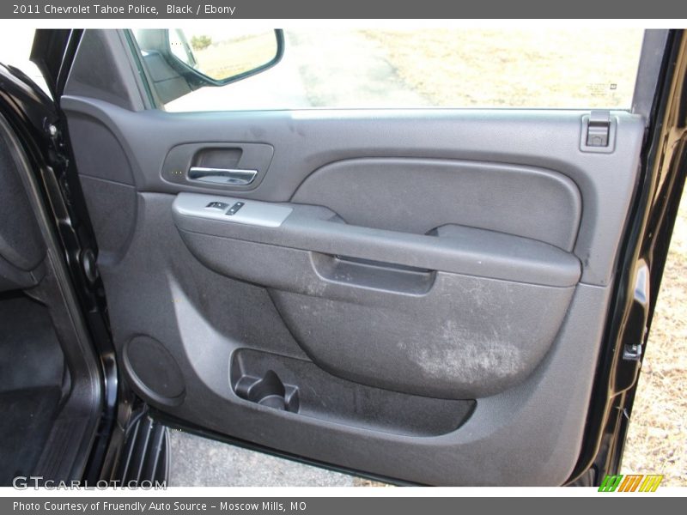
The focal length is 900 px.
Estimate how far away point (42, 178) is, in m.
1.491
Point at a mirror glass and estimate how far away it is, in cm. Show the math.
Pixel: (223, 51)
Edges: (170, 49), (276, 51)
Apparent span = sqrt((276 - 170)^2 + (51 - 49)^2) = 106 px
Actual span: about 18.4 cm
Depth = focal length * actual span / apparent span = 900 * 18.4 / 106 = 156.2 cm
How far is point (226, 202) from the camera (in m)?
1.438
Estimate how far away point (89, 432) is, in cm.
156.6
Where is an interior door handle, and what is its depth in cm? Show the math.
Pixel: (222, 175)
Edges: (188, 173), (254, 178)
Apparent span = sqrt((254 - 188)^2 + (178 - 173)^2) = 66 px
Actual span: about 10.7 cm
Depth = focal length * actual span / apparent span = 900 * 10.7 / 66 = 145.9 cm
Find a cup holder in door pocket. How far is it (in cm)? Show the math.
Pixel: (268, 391)
Edges: (236, 383), (297, 400)
Apparent span = sqrt((297 - 236)^2 + (400 - 383)^2) = 63 px
Actual span: about 10.7 cm
Depth = focal length * actual span / apparent span = 900 * 10.7 / 63 = 152.9 cm
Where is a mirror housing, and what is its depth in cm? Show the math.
Pixel: (203, 58)
Edges: (142, 63), (283, 51)
Apparent span = sqrt((283 - 142)^2 + (63 - 51)^2) = 142 px
Actual span: about 24.3 cm
Depth = focal length * actual span / apparent span = 900 * 24.3 / 142 = 154.0 cm
